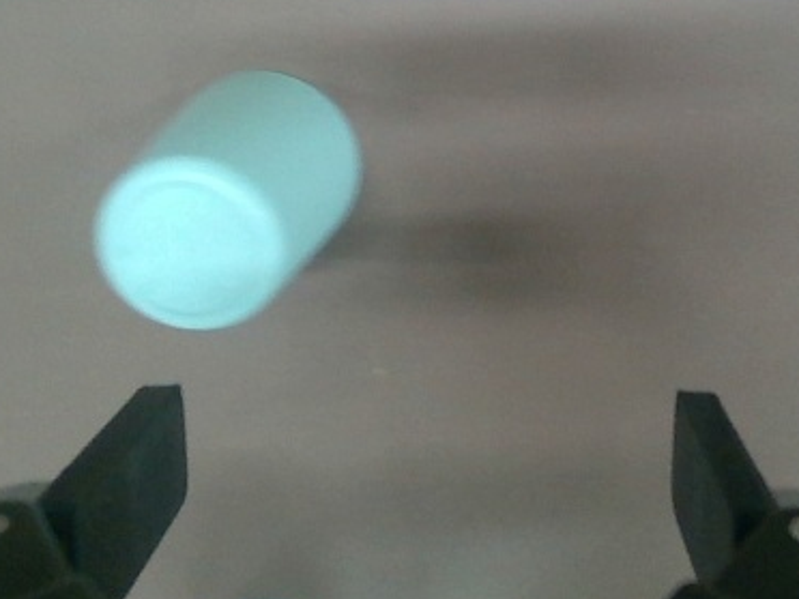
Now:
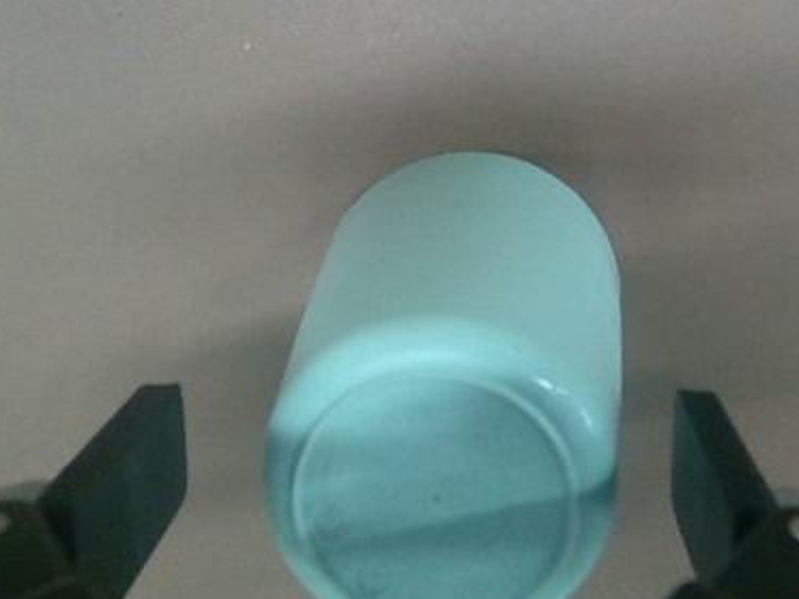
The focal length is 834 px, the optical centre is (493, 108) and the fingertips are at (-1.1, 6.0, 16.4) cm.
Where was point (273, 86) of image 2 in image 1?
[155, 8]
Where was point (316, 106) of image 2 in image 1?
[181, 25]
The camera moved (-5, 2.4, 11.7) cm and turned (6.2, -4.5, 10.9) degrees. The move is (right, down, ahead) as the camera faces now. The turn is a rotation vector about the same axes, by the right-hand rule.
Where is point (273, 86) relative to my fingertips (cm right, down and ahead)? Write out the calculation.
Same point in image 1: (155, 8)
Lens distortion: small
Without the rotation = (155, 8) rotated by (-6.2, 4.5, -10.9) degrees = (226, 157)
Disparity in y = 157 - 86 = 71 px
Pixels from centre = 157 - 108 = 49 px
Depth = (focal length × move down - pixels from centre × move ahead) / disparity = (834 × 2.4 - 49 × 11.7) / 71 = (2001.6 - 573.3) / 71 = 1428.3 / 71 = 20.1 cm
Right of the camera = (x - centre x) × depth / focal length = (273 - 493) × 20.1 / 834 = -5.3 cm
Down from the camera = (y - centre y) × depth / focal length = (86 - 108) × 20.1 / 834 = -0.5 cm
Offset = (right, down, depth) - fingertips = (-5.3, -0.5, 20.1) - (-1.1, 6.0, 16.4) = (-4.2, -6.5, 3.7) cm
Between the fingers? no
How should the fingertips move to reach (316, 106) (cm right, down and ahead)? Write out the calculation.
Same point in image 1: (181, 25)
Lens distortion: small
Without the rotation = (181, 25) rotated by (-6.2, 4.5, -10.9) degrees = (252, 169)
Disparity in x = 252 - 316 = -64 px
Pixels from centre = 252 - 493 = -241 px
Depth = (focal length × move right - pixels from centre × move ahead) / disparity = (834 × (-5) - (-241) × 11.7) / (-64) = (-4170 - (-2819.7)) / (-64) = -1350.3 / (-64) = 21.1 cm
Right of the camera = (x - centre x) × depth / focal length = (316 - 493) × 21.1 / 834 = -4.5 cm
Down from the camera = (y - centre y) × depth / focal length = (106 - 108) × 21.1 / 834 = -0.1 cm
Offset = (right, down, depth) - fingertips = (-4.5, -0.1, 21.1) - (-1.1, 6.0, 16.4) = (-3.4, -6.1, 4.7) cm
Between the fingers? no
